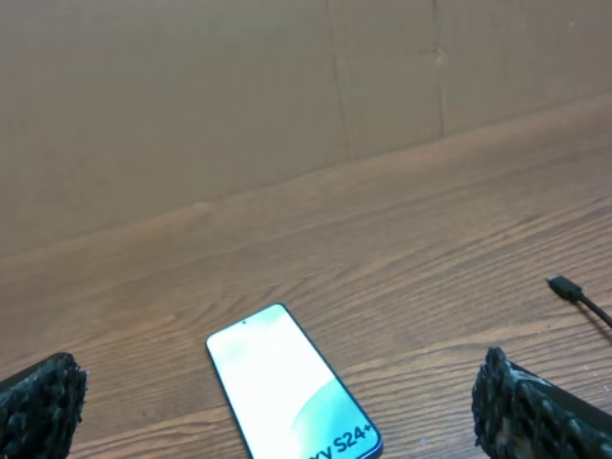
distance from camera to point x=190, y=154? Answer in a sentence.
Point x=190, y=154 sits about 23.1 inches away.
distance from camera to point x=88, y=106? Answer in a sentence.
Point x=88, y=106 sits about 21.0 inches away.
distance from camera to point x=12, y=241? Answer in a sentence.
Point x=12, y=241 sits about 23.5 inches away.
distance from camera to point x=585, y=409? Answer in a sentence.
Point x=585, y=409 sits about 2.8 inches away.
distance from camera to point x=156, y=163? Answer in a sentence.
Point x=156, y=163 sits about 23.0 inches away.
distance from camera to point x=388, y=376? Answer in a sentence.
Point x=388, y=376 sits about 11.5 inches away.
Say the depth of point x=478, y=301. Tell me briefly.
13.2 inches or so.
